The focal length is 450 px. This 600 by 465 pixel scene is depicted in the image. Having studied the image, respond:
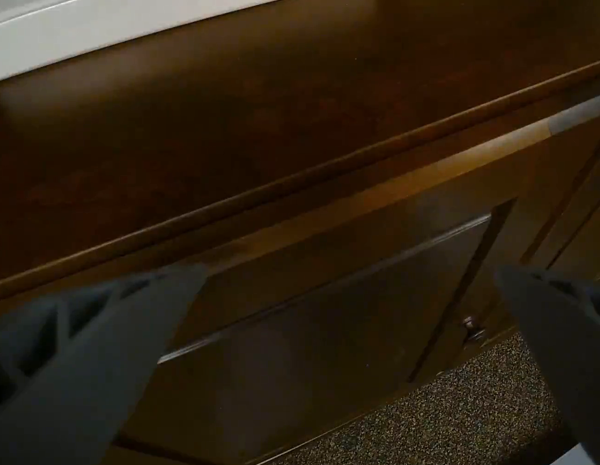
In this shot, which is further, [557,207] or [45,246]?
[557,207]

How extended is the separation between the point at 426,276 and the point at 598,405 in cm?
23.9

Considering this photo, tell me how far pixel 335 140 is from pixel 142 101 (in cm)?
9.8

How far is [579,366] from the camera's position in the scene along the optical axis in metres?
0.077

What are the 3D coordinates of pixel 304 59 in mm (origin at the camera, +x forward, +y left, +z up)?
(221, -1, 88)

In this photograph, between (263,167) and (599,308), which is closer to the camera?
(599,308)

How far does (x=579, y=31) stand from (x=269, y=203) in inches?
7.99

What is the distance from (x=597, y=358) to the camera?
0.241 feet

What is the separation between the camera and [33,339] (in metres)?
0.076

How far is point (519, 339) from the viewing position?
88.7cm

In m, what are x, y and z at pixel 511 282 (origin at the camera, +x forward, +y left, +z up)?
(0.105, -0.050, -0.013)

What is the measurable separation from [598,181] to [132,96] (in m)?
0.314

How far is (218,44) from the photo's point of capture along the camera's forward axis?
0.231 meters

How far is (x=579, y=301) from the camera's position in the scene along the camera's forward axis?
8.2 cm

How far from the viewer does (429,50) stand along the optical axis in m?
0.218

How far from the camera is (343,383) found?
18.64 inches

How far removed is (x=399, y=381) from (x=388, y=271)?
0.406 m

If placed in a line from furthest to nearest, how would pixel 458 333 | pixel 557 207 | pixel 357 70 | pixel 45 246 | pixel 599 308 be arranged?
pixel 458 333
pixel 557 207
pixel 357 70
pixel 45 246
pixel 599 308

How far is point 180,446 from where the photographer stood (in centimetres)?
41.5

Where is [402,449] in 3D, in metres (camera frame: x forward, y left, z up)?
(0.818, -0.179, -0.390)

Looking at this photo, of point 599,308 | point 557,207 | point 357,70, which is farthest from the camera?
point 557,207

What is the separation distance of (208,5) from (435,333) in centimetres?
38.1

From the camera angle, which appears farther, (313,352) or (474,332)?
(474,332)
